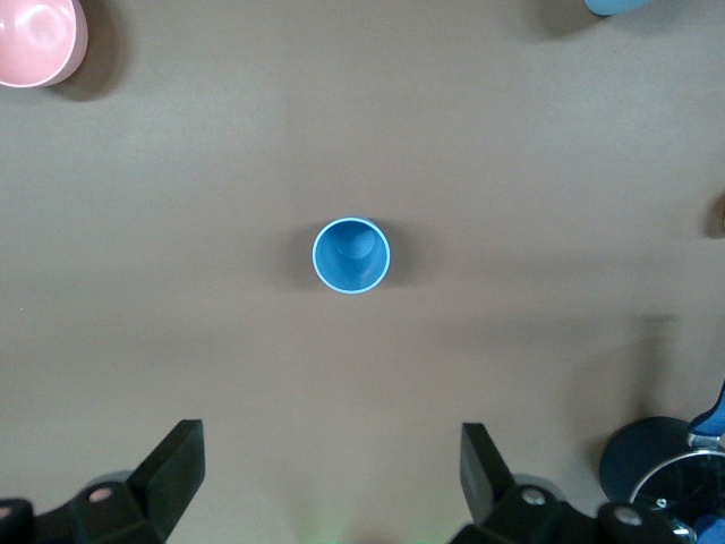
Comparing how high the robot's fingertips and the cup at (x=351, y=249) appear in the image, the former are lower.
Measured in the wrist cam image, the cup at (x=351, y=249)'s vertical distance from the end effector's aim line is 4.5 cm up.
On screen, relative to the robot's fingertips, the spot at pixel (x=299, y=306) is higher.
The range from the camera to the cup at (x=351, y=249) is 54.7 cm.
